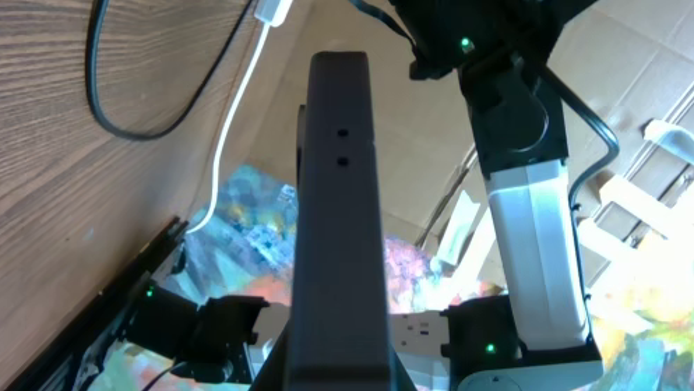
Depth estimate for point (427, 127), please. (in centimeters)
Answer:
roughly 95.8 cm
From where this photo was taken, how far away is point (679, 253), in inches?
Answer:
roughly 40.8 in
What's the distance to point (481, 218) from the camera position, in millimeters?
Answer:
roughly 1033 mm
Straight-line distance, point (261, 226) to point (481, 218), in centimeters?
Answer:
roughly 51.5 cm
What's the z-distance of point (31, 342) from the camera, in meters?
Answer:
roughly 0.340 m
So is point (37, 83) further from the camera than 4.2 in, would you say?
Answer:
yes
